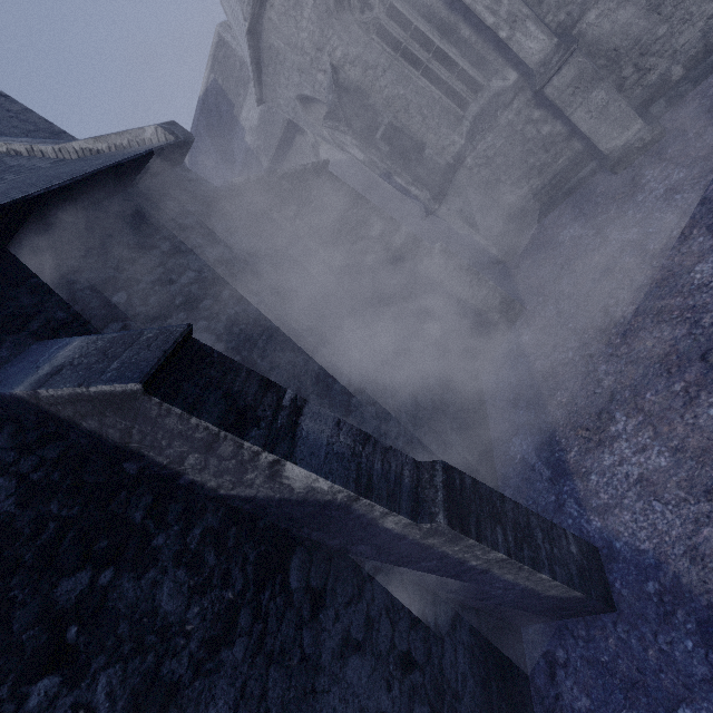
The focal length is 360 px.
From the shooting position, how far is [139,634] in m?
2.49

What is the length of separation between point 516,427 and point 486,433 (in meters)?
0.56

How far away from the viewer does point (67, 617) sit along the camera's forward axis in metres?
2.36

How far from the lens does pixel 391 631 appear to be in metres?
3.42

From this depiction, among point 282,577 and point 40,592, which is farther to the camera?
point 282,577

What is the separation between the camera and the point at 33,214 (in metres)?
3.67

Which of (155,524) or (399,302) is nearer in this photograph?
(155,524)

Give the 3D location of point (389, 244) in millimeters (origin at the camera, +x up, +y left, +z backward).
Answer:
(2076, -609, -6609)

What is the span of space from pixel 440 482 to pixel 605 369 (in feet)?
11.3

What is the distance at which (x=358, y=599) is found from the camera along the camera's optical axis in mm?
3422

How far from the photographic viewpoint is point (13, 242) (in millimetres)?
3699

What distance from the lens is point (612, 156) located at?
22.1ft

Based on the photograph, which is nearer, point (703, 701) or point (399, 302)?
point (703, 701)

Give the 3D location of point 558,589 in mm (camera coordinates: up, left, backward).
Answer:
(-2227, -1930, -3402)

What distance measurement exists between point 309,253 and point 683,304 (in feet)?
18.0

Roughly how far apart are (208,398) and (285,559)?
5.74 feet

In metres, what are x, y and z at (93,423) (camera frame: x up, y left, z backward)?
(-0.52, 2.03, -2.75)

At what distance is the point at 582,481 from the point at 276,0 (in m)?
10.3

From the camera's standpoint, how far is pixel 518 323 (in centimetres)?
729

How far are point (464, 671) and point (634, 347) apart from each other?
14.4 feet

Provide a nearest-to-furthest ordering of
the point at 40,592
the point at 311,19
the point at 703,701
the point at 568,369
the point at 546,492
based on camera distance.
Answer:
the point at 40,592 < the point at 703,701 < the point at 546,492 < the point at 568,369 < the point at 311,19

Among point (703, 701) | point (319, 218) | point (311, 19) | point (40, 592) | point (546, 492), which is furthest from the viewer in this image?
point (311, 19)

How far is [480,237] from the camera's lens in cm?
864
